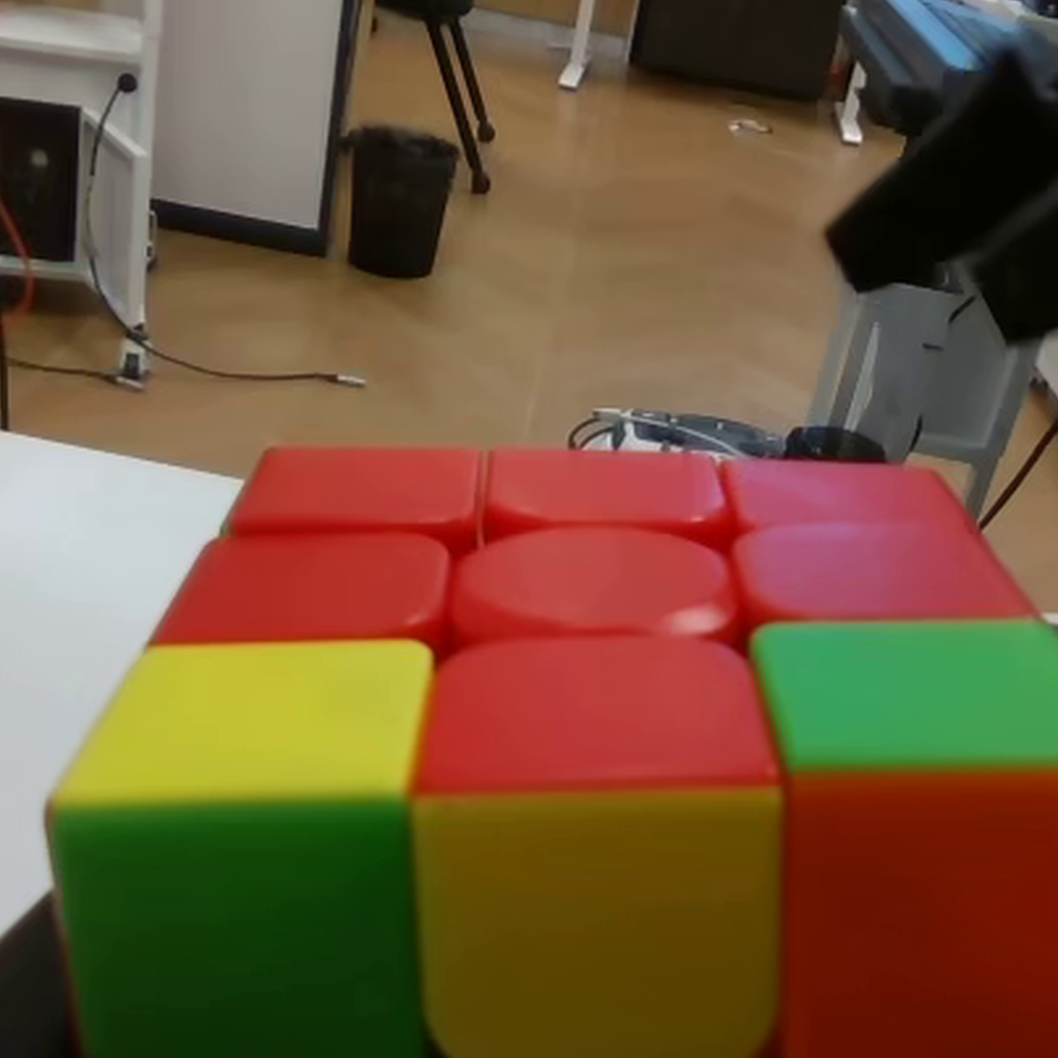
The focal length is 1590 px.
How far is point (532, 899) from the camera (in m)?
0.079
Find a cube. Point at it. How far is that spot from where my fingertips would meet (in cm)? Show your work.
Where the fingertips would meet: pixel (601, 909), depth ≈ 12.0 cm
Cube: pixel (601, 807), depth ≈ 7.7 cm
Forward = object depth - fingertip depth = 7.7 - 12.0 = -4.3 cm
Right of the fingertips ≈ -0.1 cm
Down from the fingertips ≈ -1.5 cm
Straight-line distance = √(forward² + right² + down²) = √((-4.3)² + (-0.1)² + (-1.5)²) = 4.6 cm
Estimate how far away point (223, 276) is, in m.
2.908
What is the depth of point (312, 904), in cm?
7.9
